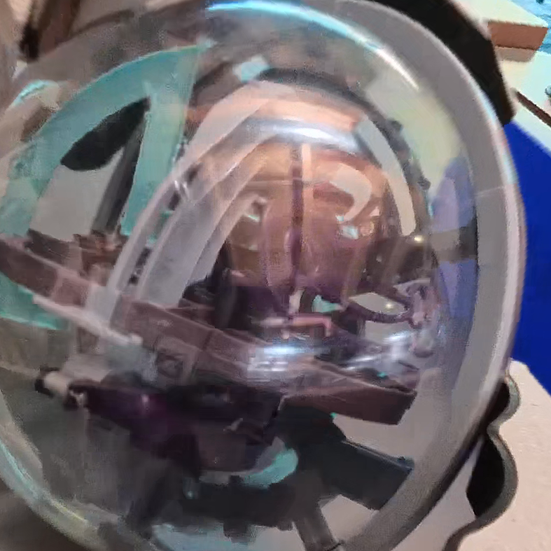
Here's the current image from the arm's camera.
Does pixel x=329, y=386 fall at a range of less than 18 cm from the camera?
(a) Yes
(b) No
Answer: (a) Yes
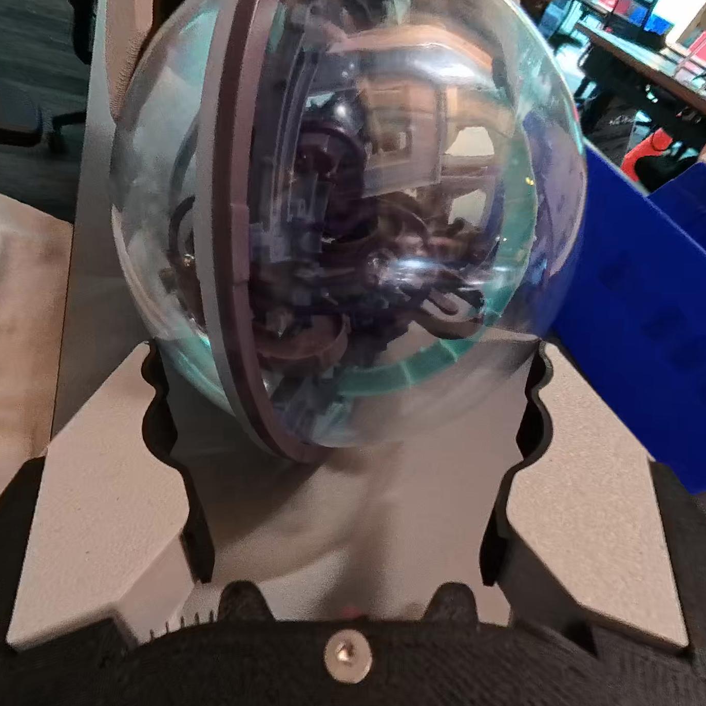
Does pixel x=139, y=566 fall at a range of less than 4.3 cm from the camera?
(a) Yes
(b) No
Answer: (b) No
